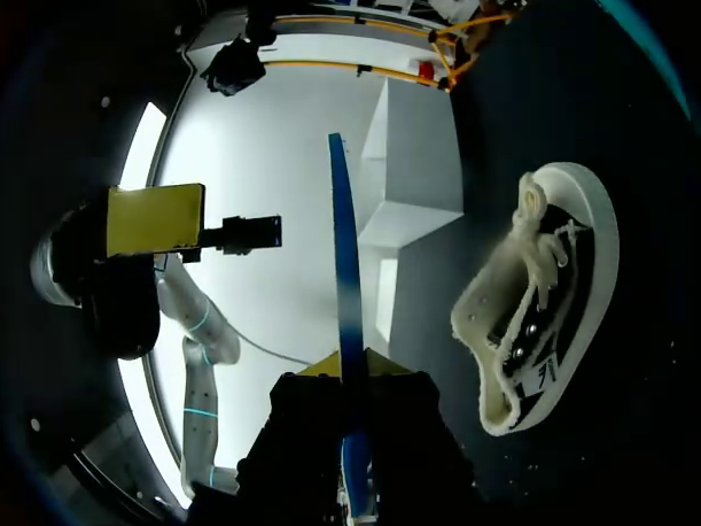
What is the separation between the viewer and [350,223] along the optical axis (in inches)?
3.88

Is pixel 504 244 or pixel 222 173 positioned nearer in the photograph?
pixel 504 244

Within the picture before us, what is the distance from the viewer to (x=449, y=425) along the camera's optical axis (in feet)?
1.053

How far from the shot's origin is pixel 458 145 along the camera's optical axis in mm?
384

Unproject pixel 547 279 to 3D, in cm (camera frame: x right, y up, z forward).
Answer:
(12.8, -1.1, 11.9)

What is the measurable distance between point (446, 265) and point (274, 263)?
1.213 m

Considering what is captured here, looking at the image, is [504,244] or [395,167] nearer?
[504,244]

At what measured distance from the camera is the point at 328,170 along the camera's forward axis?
1.521m

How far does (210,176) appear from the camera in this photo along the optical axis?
141.3 centimetres

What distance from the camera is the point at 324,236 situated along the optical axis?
4.922 feet

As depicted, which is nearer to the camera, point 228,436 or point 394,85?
point 394,85

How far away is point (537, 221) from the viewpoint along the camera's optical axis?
13.3cm

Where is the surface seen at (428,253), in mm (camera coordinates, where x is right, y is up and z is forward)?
(173, 22, 520)

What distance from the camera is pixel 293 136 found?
149.8 centimetres

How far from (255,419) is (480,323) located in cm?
183.4

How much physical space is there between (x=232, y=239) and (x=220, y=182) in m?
1.595

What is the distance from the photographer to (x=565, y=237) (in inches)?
4.72

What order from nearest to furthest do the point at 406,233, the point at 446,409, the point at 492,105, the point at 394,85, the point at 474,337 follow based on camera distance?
the point at 474,337 → the point at 492,105 → the point at 446,409 → the point at 394,85 → the point at 406,233

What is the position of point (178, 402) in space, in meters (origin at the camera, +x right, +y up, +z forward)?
(-1.378, -1.098, 1.322)

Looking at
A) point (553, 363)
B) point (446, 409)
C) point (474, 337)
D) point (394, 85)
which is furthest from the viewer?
point (394, 85)

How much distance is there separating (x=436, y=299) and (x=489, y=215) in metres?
0.211

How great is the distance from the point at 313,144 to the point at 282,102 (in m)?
0.477

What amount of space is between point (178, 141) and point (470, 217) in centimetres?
205.8
